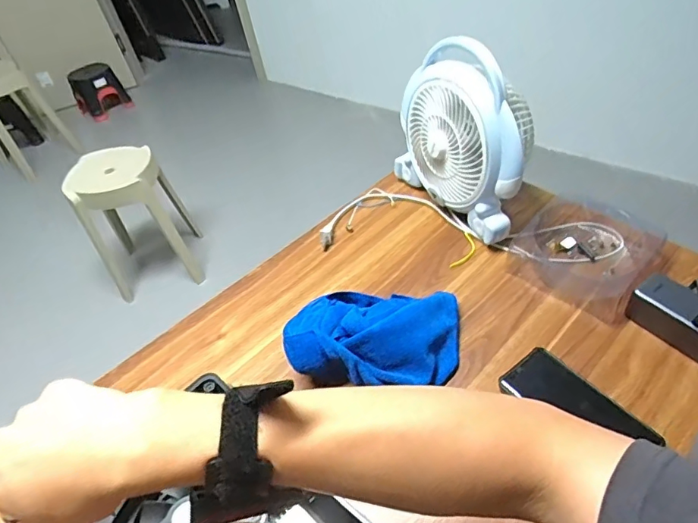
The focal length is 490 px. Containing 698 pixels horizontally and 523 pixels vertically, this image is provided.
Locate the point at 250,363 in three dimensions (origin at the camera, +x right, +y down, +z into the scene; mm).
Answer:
(-127, 134, 657)

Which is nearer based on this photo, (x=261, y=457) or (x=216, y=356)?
(x=261, y=457)

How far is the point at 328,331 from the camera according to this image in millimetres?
573

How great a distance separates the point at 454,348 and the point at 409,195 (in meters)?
0.341

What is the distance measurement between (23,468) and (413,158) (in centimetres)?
68.2

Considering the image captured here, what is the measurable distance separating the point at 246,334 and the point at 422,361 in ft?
0.839

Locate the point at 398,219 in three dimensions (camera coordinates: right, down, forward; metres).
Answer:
(0.085, -0.071, 0.819)

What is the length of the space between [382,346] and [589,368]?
254 millimetres

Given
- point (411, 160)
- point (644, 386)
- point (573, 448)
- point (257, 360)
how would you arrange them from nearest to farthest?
point (573, 448)
point (644, 386)
point (257, 360)
point (411, 160)

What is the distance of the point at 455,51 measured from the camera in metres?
0.695

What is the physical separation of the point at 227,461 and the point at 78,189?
153.4 centimetres

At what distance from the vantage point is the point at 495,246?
2.422 ft

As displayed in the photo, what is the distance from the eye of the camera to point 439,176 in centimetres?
76.5

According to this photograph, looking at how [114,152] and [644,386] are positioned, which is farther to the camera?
[114,152]

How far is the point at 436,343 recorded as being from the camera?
592 millimetres

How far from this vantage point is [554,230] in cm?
74.1

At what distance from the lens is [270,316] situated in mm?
708

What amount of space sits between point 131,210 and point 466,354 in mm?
1689

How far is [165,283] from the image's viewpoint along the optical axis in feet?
6.294

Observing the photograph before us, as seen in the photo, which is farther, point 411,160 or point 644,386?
point 411,160

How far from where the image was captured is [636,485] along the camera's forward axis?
9.52 inches

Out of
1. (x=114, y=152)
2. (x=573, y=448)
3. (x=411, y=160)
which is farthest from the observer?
(x=114, y=152)

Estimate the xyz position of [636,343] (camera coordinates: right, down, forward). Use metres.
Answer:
(0.353, 0.101, 0.572)
